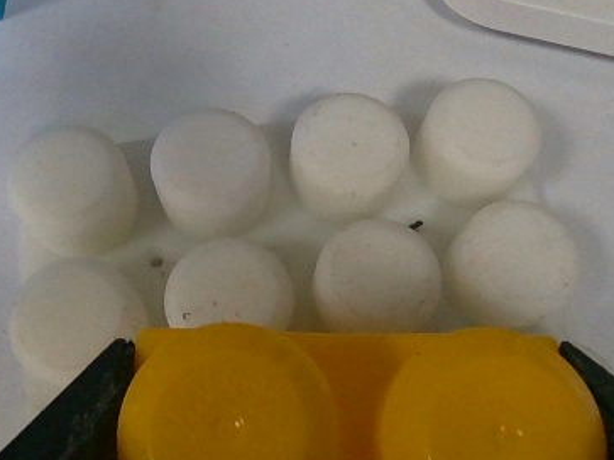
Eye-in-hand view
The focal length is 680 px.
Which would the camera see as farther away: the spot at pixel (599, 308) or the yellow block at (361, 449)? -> The spot at pixel (599, 308)
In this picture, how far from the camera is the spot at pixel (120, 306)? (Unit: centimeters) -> Around 13.4 centimeters
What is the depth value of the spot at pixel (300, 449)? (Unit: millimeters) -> Around 76 millimeters
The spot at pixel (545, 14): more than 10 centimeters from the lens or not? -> Yes
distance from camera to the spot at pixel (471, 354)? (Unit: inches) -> Around 3.2 inches
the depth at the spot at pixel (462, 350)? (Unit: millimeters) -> Around 82 millimeters
